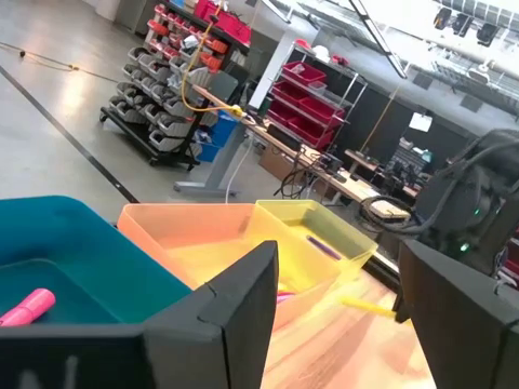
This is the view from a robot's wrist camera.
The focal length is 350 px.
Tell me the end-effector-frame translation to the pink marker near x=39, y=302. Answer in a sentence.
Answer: The TCP reaches the pink marker near x=39, y=302 after a tool-frame translation of 21.8 cm to the left, 11.1 cm down and 12.5 cm forward.
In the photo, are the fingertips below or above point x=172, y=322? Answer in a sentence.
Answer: The fingertips appear above point x=172, y=322 in the photo.
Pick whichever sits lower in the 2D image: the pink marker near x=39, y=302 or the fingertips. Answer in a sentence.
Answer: The pink marker near x=39, y=302 is lower in the 2D image.
